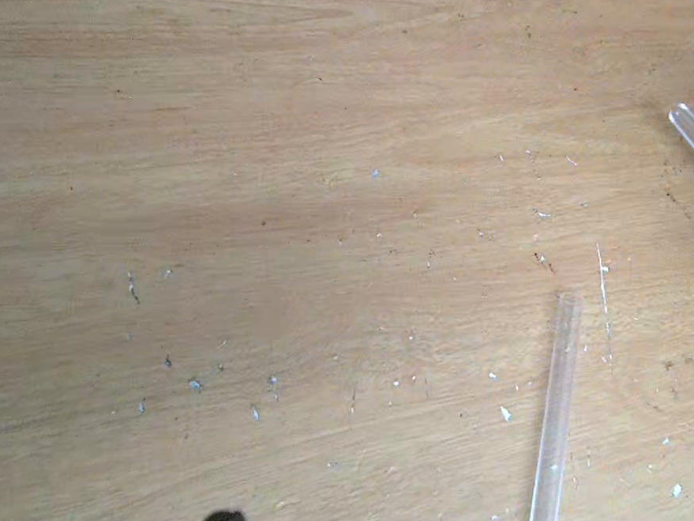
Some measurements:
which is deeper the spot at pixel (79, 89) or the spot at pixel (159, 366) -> the spot at pixel (79, 89)
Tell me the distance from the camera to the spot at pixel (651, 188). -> 34.6 cm
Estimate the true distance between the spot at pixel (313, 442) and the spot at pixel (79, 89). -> 24.8 cm
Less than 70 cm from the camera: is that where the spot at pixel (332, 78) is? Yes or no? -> yes
